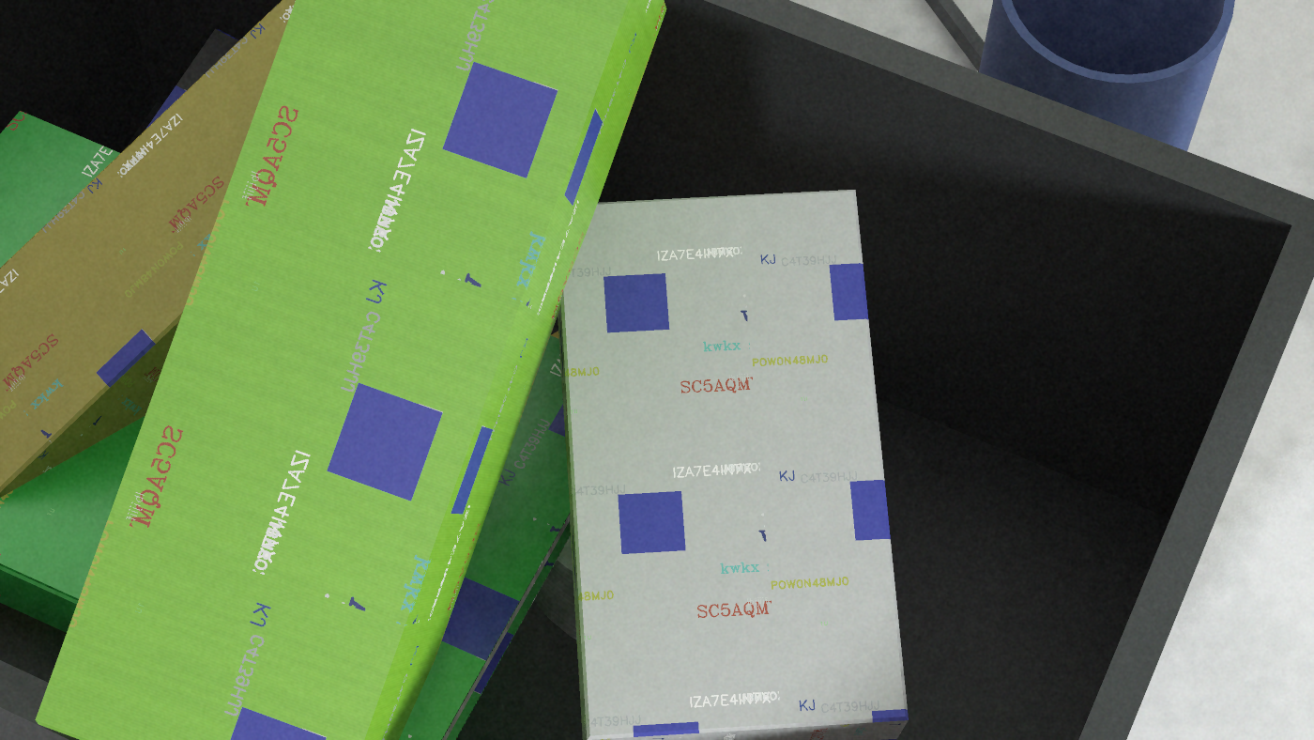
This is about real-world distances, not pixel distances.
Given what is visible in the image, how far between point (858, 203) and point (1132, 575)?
0.497 feet

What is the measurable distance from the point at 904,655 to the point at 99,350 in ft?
0.86

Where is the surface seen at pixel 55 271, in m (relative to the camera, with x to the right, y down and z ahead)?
(-0.154, -0.025, 0.666)

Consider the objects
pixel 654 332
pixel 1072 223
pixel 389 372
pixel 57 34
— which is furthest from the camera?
pixel 57 34

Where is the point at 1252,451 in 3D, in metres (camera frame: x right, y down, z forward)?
(0.187, 0.025, 0.814)

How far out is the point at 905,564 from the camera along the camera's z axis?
79.0 centimetres

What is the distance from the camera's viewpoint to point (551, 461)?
2.238 ft

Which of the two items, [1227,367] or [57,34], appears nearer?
[1227,367]

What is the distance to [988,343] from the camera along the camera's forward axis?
0.76m

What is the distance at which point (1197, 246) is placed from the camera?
67.9 cm

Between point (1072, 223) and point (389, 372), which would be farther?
point (1072, 223)

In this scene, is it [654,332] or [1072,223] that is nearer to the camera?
[654,332]

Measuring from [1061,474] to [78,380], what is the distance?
313mm

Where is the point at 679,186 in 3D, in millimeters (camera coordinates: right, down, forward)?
(7, -54, 767)

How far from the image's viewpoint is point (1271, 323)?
25.17 inches

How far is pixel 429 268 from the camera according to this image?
1.883 feet

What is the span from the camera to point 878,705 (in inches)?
23.91

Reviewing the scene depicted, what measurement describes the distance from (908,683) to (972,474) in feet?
0.24

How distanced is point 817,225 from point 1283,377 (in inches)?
9.64

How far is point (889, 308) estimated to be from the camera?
2.531ft

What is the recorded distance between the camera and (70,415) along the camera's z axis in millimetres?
652

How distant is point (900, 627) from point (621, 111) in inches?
8.71

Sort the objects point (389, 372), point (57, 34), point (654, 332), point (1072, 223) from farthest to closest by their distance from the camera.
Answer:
point (57, 34), point (1072, 223), point (654, 332), point (389, 372)
